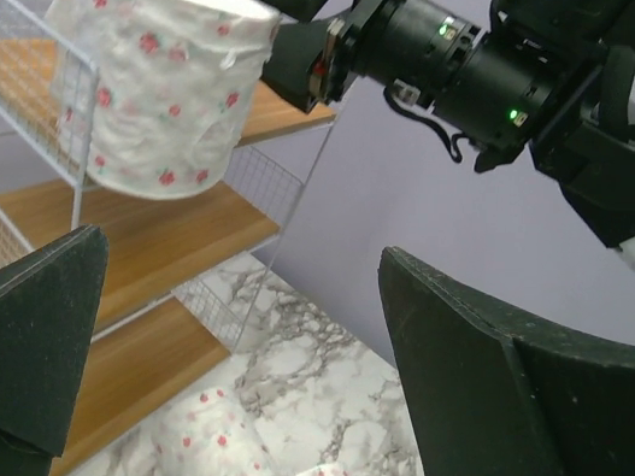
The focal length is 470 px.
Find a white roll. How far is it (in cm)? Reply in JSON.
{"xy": [177, 42], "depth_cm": 22.5}
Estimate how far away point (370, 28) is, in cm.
27.3
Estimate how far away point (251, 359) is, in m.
0.72
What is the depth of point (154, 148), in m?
0.26
